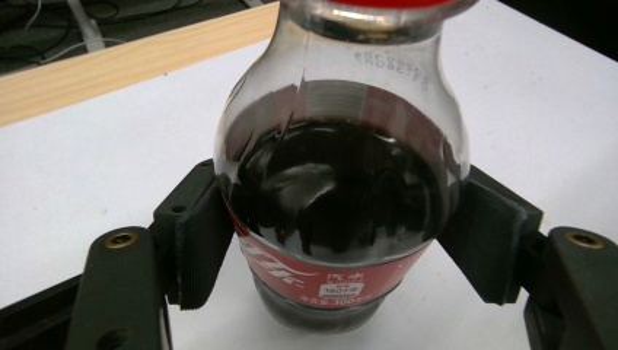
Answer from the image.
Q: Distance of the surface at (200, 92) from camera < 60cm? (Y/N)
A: Y
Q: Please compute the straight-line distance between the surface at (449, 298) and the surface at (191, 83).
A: around 24.2cm
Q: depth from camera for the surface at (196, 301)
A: around 7.8cm
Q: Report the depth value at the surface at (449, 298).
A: around 17.3cm
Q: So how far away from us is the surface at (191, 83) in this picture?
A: around 26.1cm
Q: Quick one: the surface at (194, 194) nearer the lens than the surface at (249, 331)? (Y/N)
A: Y
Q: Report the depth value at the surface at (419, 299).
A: around 17.2cm
